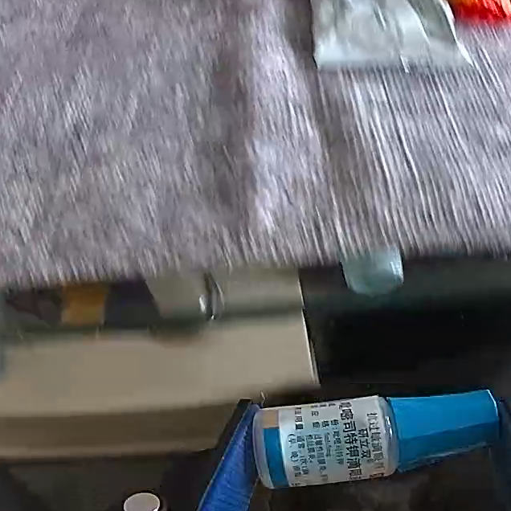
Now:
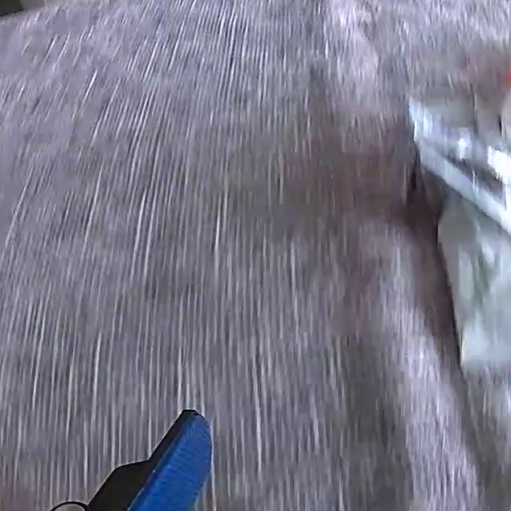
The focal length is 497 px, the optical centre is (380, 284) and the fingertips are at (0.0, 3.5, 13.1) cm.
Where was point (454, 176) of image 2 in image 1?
out of view
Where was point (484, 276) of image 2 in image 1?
[342, 9]
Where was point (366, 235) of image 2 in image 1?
out of view
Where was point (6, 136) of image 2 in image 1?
out of view
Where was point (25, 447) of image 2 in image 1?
out of view
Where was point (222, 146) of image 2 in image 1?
out of view
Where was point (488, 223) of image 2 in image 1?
out of view
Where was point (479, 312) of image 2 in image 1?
[334, 30]
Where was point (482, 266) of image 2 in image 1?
[341, 3]
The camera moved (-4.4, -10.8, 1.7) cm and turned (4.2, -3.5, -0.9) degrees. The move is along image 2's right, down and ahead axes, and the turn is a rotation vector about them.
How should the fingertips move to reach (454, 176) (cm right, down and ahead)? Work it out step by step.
Match in image 1: out of view, so can't triangulate
Estimated depth: about 18.2 cm
Right of the camera = (x - centre x) * depth / focal length = (454 - 380) * 18.2 / 497 = 2.7 cm
Down from the camera = (y - centre y) * depth / focal length = (176 - 284) * 18.2 / 497 = -4.0 cm
Offset = (right, down, depth) - fingertips = (2.7, -4.0, 18.2) - (0.0, 3.5, 13.1) = (2.7, -7.5, 5.1) cm
Would the fingertips close on that exact spot? no
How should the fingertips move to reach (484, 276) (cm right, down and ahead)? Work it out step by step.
Match in image 1: (342, 9)
Lens distortion: too large to triangulate
Estimated depth: about 19.5 cm
Right of the camera = (x - centre x) * depth / focal length = (484 - 380) * 19.5 / 497 = 4.1 cm
Down from the camera = (y - centre y) * depth / focal length = (276 - 284) * 19.5 / 497 = -0.3 cm
Offset = (right, down, depth) - fingertips = (4.1, -0.3, 19.5) - (0.0, 3.5, 13.1) = (4.1, -3.8, 6.4) cm
Would the fingertips close on that exact spot? no
